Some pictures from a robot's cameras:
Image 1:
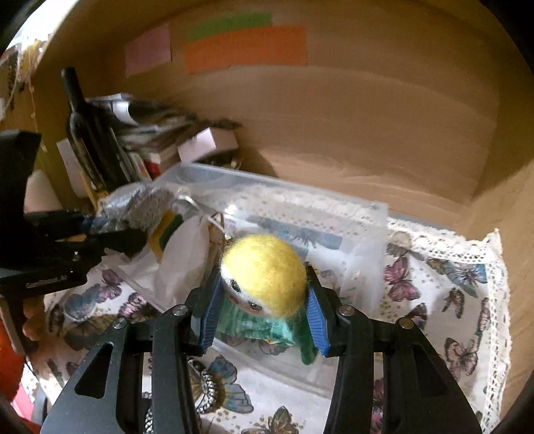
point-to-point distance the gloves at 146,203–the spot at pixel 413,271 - 27.8 cm.
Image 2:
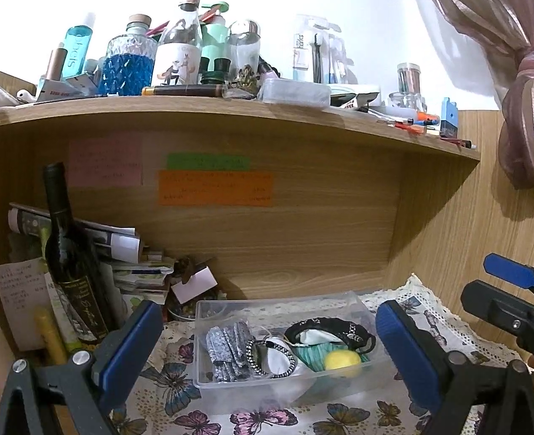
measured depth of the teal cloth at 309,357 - 31.3 cm.
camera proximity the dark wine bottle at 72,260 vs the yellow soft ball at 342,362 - The dark wine bottle.
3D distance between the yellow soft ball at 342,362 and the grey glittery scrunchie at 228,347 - 13.9 cm.
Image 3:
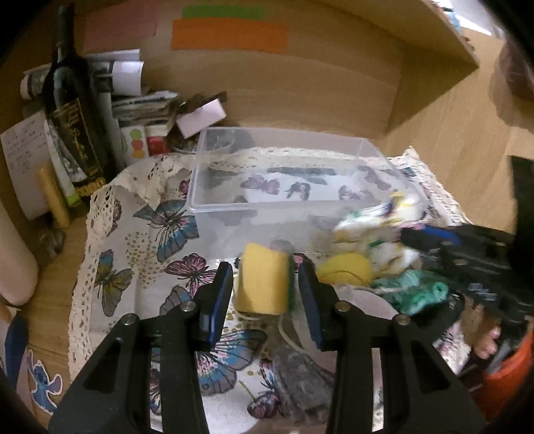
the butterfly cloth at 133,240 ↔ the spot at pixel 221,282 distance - 15.0 cm.
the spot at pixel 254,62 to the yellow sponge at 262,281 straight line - 36.0 cm.
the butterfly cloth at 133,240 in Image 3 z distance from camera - 18.7 cm.
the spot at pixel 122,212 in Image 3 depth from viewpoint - 20.4 cm.
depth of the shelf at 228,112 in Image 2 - 22.1 cm.
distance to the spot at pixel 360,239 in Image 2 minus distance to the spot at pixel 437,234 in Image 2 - 11.3 cm.
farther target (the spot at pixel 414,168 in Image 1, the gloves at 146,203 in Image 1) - The spot at pixel 414,168 in Image 1.
